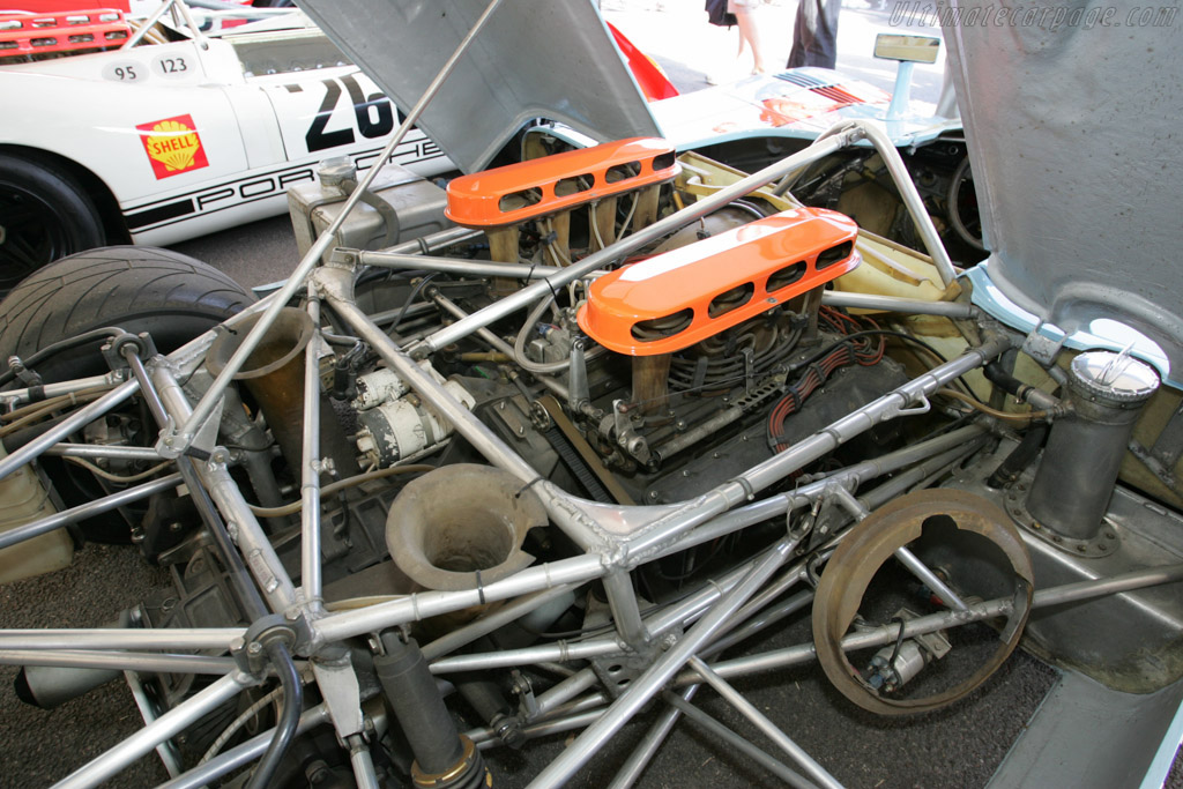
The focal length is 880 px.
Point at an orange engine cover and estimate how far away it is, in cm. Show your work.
Location: (719, 282)
Opposite edges: (583, 329), (857, 230)
Size in pixels = √((857 - 583)² + (329 - 230)²) = 291 px
Physical size ≈ 42.0 cm
Depth = focal length · physical size / size in pixels = 880 · 42.0 / 291 = 127.0 cm
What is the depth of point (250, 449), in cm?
136.8
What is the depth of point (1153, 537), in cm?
135.0
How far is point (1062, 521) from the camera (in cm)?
135.6
